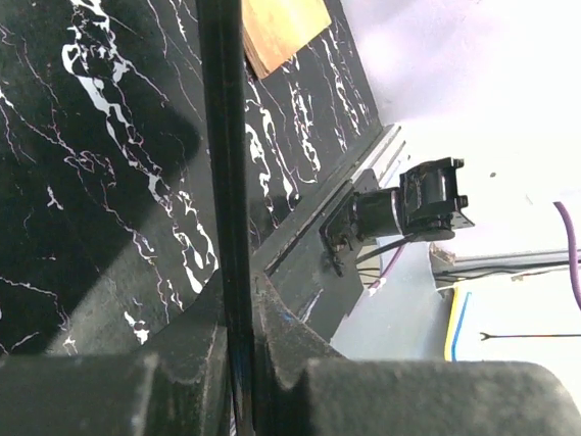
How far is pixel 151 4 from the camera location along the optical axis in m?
0.351

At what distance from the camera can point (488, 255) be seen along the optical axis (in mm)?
885

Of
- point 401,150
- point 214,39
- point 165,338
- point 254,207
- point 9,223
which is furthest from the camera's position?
point 401,150

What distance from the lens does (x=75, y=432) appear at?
0.094 feet

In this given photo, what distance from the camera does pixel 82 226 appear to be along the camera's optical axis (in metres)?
0.269

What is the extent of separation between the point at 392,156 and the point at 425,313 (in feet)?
0.927

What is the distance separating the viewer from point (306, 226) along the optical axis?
20.06 inches

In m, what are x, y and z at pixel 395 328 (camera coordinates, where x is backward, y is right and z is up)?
(-0.675, 0.156, -0.165)

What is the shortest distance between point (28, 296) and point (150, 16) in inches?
9.44

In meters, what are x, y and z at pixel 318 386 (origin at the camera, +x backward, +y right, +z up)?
(-0.033, 0.002, -0.012)

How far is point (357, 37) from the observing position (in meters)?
0.774

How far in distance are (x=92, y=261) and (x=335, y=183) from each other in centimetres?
37.4

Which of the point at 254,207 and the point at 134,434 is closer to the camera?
the point at 134,434

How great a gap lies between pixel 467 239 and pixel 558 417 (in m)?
0.912

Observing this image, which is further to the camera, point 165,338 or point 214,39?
point 165,338

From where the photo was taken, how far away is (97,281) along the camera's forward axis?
27.2 centimetres

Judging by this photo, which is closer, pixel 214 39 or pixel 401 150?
pixel 214 39

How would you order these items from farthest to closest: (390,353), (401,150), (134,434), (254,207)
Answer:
(401,150) > (390,353) > (254,207) > (134,434)

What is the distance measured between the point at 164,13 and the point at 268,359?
1.197 feet

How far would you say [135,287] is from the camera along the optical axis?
296 mm

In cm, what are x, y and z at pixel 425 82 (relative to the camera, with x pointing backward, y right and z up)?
(-77.3, 22.6, 22.9)

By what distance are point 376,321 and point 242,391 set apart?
55.3cm

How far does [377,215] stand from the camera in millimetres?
571
